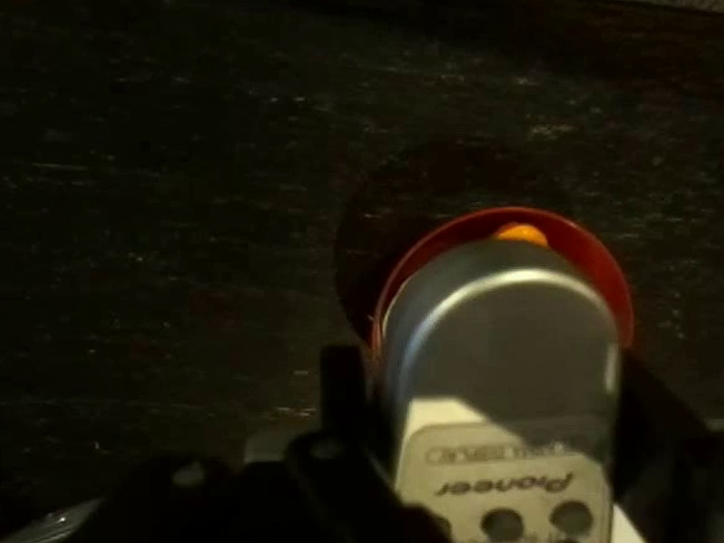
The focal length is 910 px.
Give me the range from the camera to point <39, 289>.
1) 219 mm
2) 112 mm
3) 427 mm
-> 3)
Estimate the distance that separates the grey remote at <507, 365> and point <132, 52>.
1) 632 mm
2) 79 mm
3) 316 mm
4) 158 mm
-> 3)
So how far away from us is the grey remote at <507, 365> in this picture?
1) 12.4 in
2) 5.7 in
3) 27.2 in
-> 2)
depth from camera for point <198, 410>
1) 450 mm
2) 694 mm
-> 1)
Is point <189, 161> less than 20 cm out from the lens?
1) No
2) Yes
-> 1)
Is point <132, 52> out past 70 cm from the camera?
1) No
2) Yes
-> 1)
